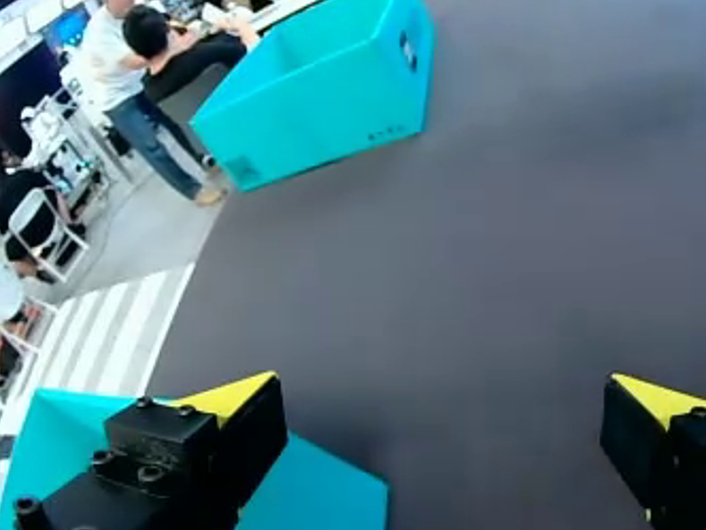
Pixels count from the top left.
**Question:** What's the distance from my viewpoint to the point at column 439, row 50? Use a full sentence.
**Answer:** From the lens, the point at column 439, row 50 is about 27.2 inches away.

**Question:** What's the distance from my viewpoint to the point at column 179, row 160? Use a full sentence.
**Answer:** From the lens, the point at column 179, row 160 is about 102.9 inches away.

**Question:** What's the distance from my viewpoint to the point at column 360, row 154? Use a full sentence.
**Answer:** From the lens, the point at column 360, row 154 is about 22.8 inches away.

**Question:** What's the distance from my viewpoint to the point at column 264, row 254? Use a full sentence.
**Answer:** From the lens, the point at column 264, row 254 is about 21.1 inches away.

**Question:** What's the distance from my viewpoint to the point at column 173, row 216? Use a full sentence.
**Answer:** From the lens, the point at column 173, row 216 is about 115.3 inches away.

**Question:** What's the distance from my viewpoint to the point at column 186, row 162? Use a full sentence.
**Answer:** From the lens, the point at column 186, row 162 is about 104.9 inches away.

